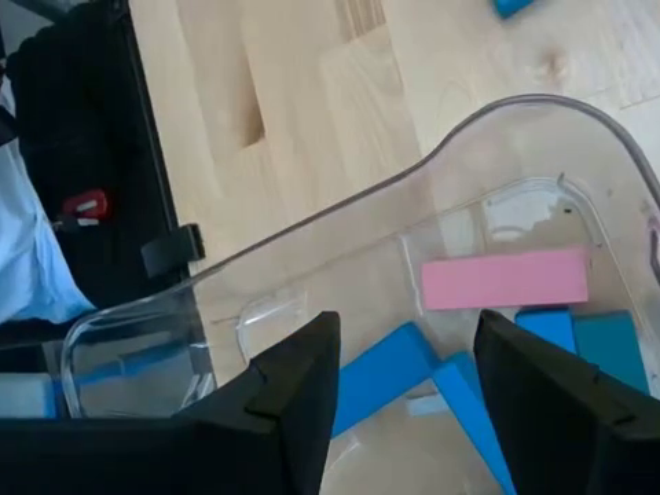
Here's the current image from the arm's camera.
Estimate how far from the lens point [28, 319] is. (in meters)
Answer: 0.767 meters
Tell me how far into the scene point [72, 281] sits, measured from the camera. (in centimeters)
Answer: 66.6 centimeters
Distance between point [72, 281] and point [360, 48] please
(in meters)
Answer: 0.586 meters
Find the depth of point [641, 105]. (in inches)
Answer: 7.2 inches
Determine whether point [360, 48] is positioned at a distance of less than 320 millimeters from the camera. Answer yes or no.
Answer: Yes
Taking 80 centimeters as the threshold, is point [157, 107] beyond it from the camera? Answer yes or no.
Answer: No
